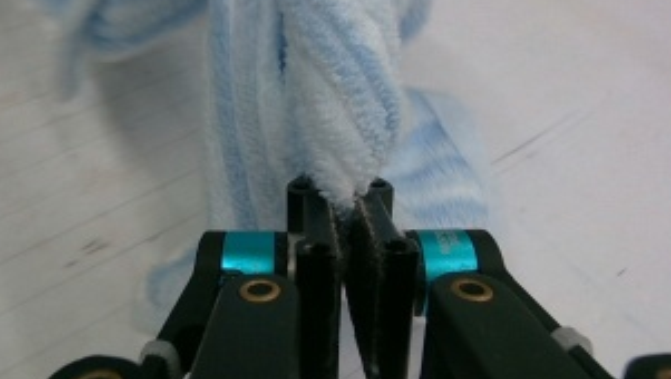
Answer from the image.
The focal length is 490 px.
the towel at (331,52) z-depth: 0.10 m
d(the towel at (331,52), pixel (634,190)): 0.16 m
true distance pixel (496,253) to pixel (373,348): 0.03 m
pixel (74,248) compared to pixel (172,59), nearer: pixel (74,248)
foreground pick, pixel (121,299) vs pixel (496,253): pixel (496,253)
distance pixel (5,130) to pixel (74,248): 0.07 m
